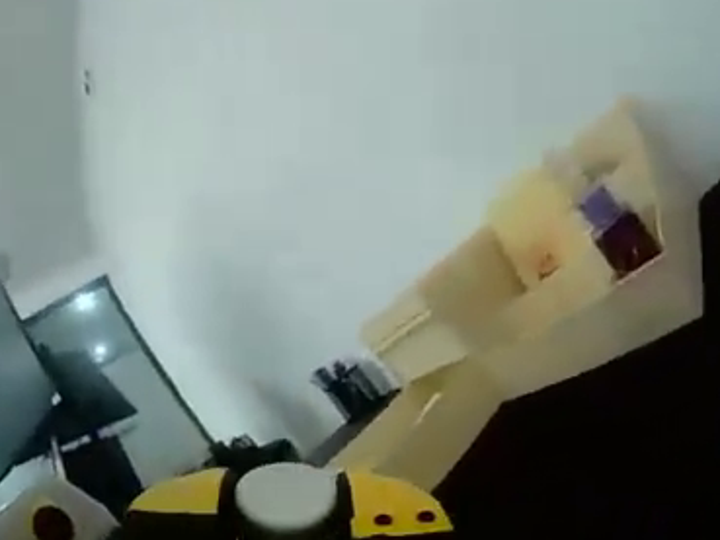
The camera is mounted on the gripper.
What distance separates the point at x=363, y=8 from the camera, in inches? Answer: Approx. 19.4 in.
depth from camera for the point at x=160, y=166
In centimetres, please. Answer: Approx. 112.7 cm.
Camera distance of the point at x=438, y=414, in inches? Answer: Approx. 13.1 in.
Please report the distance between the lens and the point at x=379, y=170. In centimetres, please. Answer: Approx. 62.4 cm.
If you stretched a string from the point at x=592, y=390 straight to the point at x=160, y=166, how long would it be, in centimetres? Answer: Approx. 122.8 cm.
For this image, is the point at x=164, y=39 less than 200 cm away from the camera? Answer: Yep.
